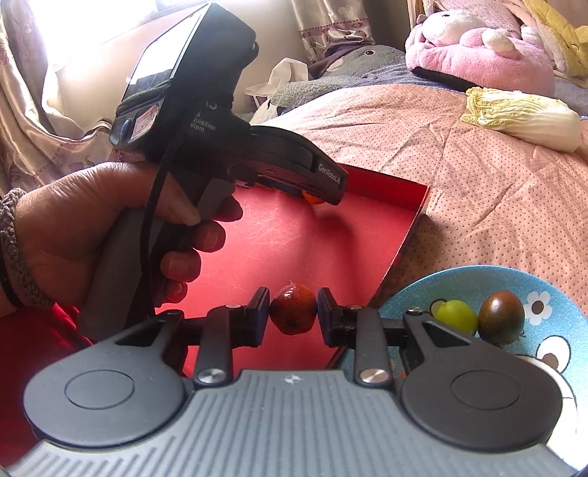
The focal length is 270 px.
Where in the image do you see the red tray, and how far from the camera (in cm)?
[294,239], 25.7 cm

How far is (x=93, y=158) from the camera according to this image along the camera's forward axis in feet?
2.336

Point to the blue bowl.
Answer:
(551, 293)

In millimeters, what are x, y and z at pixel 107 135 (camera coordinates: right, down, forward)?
(-634, -324, 741)

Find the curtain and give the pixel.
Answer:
(22, 109)

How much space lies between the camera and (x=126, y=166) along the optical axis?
112 mm

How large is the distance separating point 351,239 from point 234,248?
11.3cm

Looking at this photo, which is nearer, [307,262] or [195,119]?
[195,119]

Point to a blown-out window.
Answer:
[74, 22]

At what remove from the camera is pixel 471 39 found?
0.358 metres

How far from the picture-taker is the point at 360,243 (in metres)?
0.236

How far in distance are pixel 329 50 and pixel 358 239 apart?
134.5 cm

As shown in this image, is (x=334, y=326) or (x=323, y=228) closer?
(x=334, y=326)

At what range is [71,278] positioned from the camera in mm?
106

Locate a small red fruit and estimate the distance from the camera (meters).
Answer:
(293, 309), 0.129 meters

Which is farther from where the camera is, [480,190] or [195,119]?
[480,190]

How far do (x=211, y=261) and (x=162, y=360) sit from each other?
204 mm

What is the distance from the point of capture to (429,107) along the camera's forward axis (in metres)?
0.403

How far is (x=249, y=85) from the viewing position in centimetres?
127.3

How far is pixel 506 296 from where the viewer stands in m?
0.138

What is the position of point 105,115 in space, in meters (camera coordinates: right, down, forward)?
(-0.781, -0.478, 0.869)

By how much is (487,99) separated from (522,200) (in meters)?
0.201
